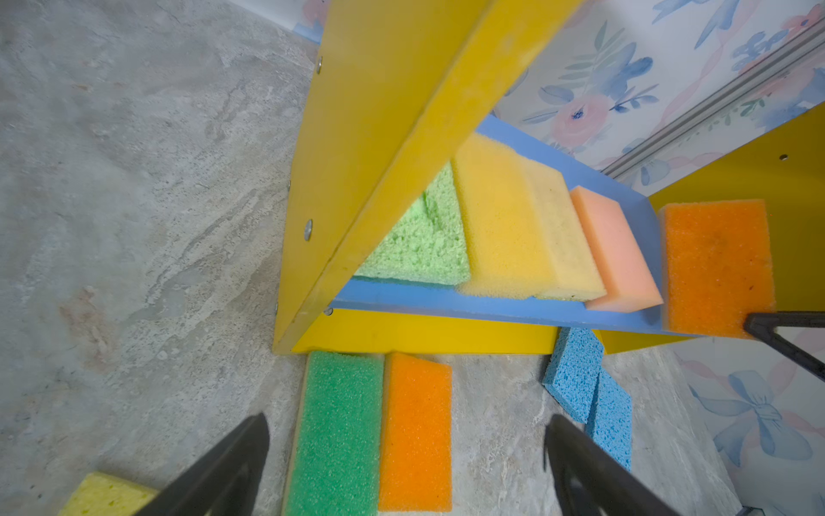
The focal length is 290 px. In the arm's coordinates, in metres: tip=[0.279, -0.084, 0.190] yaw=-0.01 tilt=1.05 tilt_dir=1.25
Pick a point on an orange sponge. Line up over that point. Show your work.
Orange sponge: pixel (415, 429)
Where the gripper would land: (304, 435)
Gap right in the picture ≈ 0.097 m
Gap up in the picture ≈ 0.004 m
Picture right, in the arm's axes = (cos(yaw), sin(yaw)) = (cos(-0.01), sin(-0.01)) = (1.000, -0.010)
Picture up, in the arm's axes = (-sin(yaw), cos(yaw)) = (0.010, 1.000)
Move = gap right · picture right + gap up · picture up = 0.097 · (1.000, -0.010) + 0.004 · (0.010, 1.000) = (0.097, 0.003) m
Target = tip + move = (0.279, -0.084) + (0.097, 0.003) = (0.376, -0.081) m
Distance to move = √(0.097² + 0.003²) = 0.097 m
Lined up already (within 0.02 m)? 0.097 ≥ 0.02, so no
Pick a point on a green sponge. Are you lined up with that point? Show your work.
Green sponge: pixel (340, 429)
Where the gripper would land: (304, 435)
Gap right in the picture ≈ 0.027 m
Gap up in the picture ≈ 0.004 m
Picture right, in the arm's axes = (cos(yaw), sin(yaw)) = (cos(-0.01), sin(-0.01)) = (1.000, -0.010)
Picture up, in the arm's axes = (-sin(yaw), cos(yaw)) = (0.010, 1.000)
Move = gap right · picture right + gap up · picture up = 0.027 · (1.000, -0.010) + 0.004 · (0.010, 1.000) = (0.027, 0.004) m
Target = tip + move = (0.279, -0.084) + (0.027, 0.004) = (0.306, -0.080) m
Distance to move = √(0.027² + 0.004²) = 0.027 m
Lined up (within 0.02 m)? 0.027 ≥ 0.02, so no
